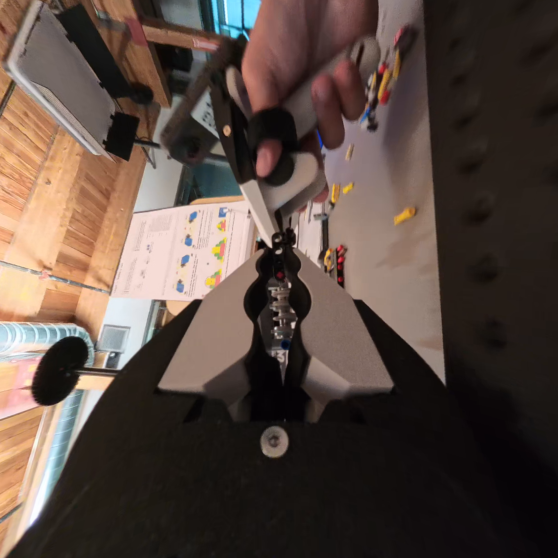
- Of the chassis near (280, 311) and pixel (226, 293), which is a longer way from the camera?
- The chassis near (280, 311).
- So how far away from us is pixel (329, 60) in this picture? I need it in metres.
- 0.170 m.
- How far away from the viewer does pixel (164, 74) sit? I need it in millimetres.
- 4261 mm.
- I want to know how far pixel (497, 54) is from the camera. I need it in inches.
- 3.3 in.
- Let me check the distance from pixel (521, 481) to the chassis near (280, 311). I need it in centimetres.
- 11.1 cm.
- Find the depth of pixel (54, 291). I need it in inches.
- 124.5 in.
